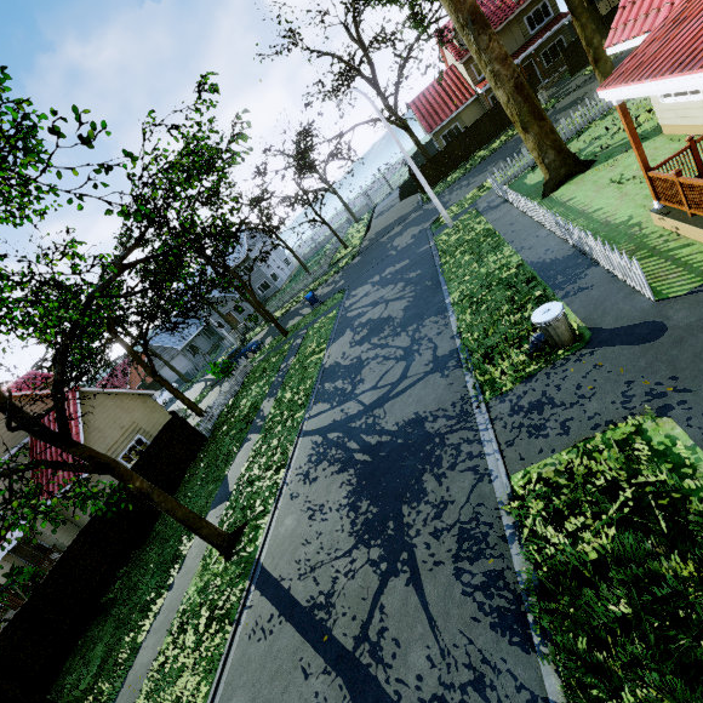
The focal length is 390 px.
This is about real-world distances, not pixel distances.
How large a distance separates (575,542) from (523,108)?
15313 mm

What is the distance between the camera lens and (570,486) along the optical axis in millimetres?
6066

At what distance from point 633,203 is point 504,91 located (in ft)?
23.1

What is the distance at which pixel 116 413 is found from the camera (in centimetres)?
2251

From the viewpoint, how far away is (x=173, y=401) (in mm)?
43830

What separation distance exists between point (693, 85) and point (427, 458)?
7.88 meters

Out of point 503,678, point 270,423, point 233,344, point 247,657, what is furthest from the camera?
point 233,344

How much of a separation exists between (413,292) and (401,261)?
6.33 metres

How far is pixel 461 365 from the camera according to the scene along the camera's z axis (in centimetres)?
1092

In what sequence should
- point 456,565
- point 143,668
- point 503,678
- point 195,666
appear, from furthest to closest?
1. point 143,668
2. point 195,666
3. point 456,565
4. point 503,678

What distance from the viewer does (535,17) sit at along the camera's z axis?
109 ft

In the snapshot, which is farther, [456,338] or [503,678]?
[456,338]

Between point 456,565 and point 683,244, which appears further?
point 683,244

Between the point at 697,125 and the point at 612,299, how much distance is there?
7032 mm

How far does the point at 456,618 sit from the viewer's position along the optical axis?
5.73m

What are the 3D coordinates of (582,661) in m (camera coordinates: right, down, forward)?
(2.69, 3.61, 4.34)

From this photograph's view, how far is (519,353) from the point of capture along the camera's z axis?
9277 mm

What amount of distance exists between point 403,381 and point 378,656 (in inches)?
298

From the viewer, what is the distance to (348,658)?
21.0 feet

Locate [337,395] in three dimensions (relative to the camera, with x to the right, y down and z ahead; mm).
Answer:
(-542, 1737, 14994)

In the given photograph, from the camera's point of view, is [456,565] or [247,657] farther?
[247,657]

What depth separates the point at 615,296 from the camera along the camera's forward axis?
8.61 meters

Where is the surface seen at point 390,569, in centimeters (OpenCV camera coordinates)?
(75, 415, 722)
